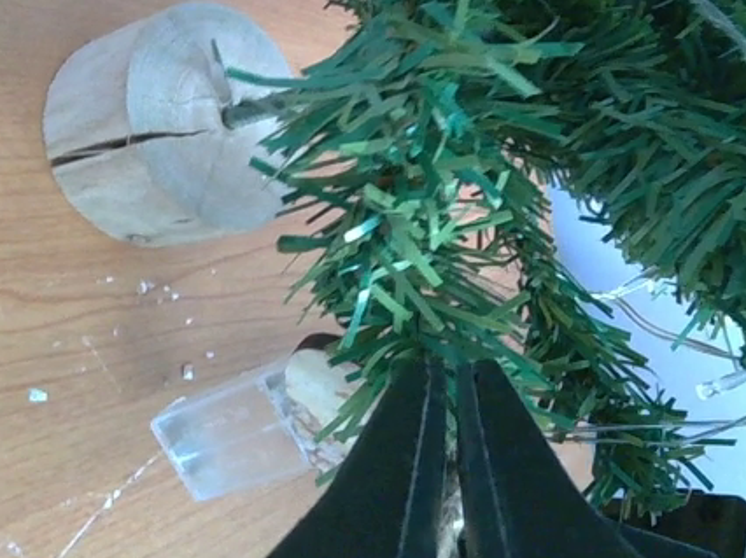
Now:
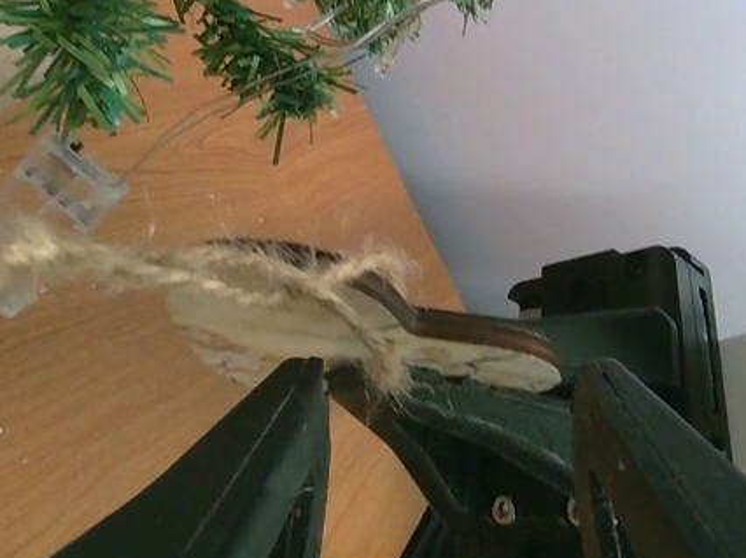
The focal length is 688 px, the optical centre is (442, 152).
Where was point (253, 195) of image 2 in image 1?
hidden
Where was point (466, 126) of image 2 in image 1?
hidden
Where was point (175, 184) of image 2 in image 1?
hidden
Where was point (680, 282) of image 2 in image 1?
moved
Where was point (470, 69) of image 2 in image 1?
hidden
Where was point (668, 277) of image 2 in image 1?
moved
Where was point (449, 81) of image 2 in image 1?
hidden
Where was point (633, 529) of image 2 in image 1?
on the gripper
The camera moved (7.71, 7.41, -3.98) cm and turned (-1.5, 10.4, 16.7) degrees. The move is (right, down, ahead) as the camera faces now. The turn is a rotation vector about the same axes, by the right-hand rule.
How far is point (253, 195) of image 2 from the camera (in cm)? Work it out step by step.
Match in image 1: hidden, so can't triangulate
Depth ~ 50.6 cm
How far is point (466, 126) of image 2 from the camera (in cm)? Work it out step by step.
Match in image 1: hidden, so can't triangulate
Depth ~ 79.6 cm
